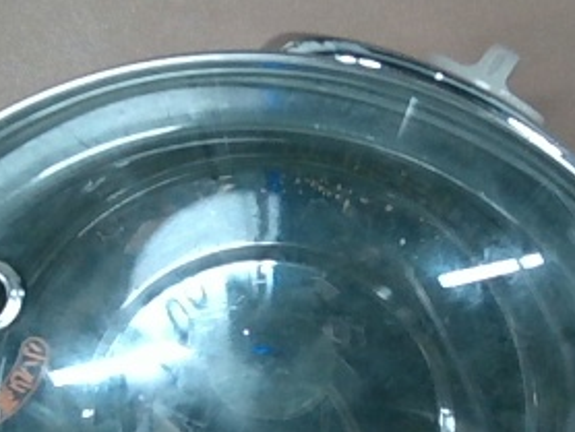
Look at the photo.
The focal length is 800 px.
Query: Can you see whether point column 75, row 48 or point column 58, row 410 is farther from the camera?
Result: point column 75, row 48
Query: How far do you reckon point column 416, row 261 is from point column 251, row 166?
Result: 43 millimetres
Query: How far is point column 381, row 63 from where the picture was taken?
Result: 166 millimetres
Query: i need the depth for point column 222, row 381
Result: 177 millimetres
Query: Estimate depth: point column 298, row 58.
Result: 162 millimetres
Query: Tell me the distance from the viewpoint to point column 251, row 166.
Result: 175 millimetres
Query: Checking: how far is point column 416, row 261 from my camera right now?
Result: 181 millimetres
